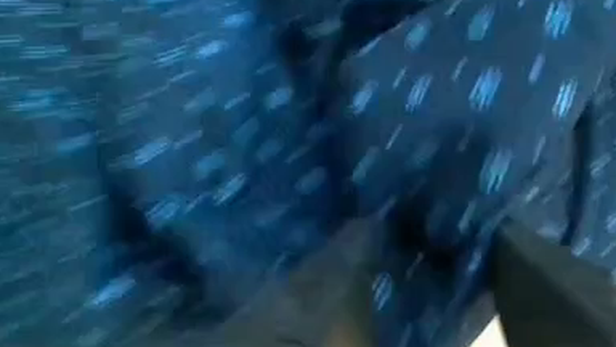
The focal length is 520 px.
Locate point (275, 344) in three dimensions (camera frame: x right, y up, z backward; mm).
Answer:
(-3, -19, -60)

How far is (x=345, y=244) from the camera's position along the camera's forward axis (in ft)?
0.29

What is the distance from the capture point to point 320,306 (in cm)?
6.9

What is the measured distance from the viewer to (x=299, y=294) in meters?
0.07

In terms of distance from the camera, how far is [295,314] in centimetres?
6.8

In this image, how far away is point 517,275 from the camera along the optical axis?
3.25 inches

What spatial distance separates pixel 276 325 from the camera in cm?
6.5

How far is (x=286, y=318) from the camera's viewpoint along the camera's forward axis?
67mm

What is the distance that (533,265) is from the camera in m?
0.08

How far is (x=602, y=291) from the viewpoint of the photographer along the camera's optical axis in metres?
0.07
